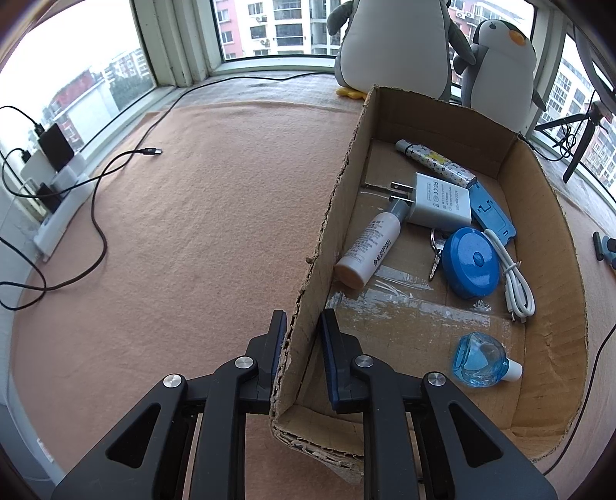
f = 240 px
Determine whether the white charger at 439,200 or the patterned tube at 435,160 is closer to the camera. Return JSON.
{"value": "white charger"}

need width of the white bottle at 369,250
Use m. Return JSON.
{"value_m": 0.020}

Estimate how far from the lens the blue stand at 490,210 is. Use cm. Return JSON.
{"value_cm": 15.6}

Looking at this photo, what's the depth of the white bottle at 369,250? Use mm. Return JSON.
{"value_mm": 129}

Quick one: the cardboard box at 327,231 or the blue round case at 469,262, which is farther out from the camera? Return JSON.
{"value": "blue round case"}

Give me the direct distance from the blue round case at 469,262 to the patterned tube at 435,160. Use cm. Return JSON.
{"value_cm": 9.9}

